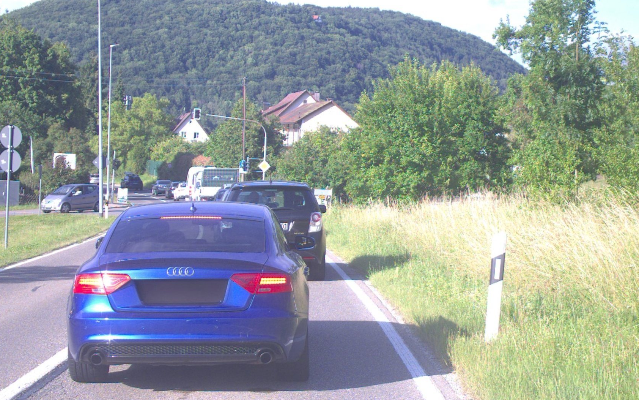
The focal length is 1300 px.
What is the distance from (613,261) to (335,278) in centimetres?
768

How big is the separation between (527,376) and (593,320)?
3.28 metres

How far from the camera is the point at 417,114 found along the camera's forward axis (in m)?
51.9

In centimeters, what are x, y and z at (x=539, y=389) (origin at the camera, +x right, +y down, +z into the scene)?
(146, 125, 863)

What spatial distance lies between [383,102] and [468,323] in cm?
4152

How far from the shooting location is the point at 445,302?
1519 cm

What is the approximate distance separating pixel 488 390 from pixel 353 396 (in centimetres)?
99

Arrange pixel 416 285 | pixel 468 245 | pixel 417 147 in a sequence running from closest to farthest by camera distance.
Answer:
pixel 416 285 < pixel 468 245 < pixel 417 147

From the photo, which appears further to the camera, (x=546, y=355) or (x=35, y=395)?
(x=546, y=355)

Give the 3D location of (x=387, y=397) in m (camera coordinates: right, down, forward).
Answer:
(0.49, 1.41, 9.36)

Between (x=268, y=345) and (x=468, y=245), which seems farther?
(x=468, y=245)

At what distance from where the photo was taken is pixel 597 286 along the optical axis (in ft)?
45.6

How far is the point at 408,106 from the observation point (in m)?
53.0

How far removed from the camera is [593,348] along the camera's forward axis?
9933 mm

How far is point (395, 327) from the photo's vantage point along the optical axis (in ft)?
46.0

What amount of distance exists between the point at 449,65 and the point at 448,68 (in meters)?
0.15

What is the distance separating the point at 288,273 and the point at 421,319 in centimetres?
541

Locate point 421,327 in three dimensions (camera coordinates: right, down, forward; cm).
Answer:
(110, 138, 1413)

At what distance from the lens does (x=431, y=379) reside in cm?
1028

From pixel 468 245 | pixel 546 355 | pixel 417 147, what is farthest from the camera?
pixel 417 147

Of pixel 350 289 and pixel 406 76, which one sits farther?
pixel 406 76

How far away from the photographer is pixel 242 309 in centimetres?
900

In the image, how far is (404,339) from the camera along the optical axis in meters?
12.9
